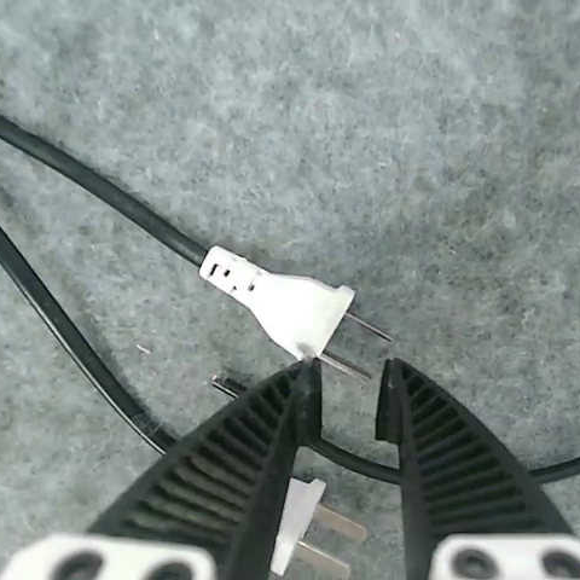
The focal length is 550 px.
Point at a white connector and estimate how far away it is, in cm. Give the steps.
Position in the image: (299, 311)
Endpoints: (282, 346), (303, 277)
Size in pixels = √((303 - 282)² + (346 - 277)²) = 72 px
Real size ≈ 1.9 cm
Distance from the camera = focal length × real size / size in pixels = 550 × 1.9 / 72 = 14.5 cm
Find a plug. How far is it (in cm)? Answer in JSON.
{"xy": [301, 508], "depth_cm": 15.3}
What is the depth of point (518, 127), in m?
0.151
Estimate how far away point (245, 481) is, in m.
0.089
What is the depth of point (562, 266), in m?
0.156
